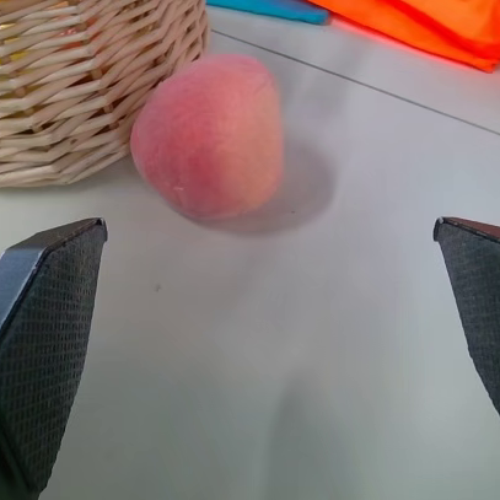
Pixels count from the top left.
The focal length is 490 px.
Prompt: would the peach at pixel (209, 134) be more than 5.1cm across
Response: Yes.

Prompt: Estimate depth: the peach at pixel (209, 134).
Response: Approx. 0.191m.

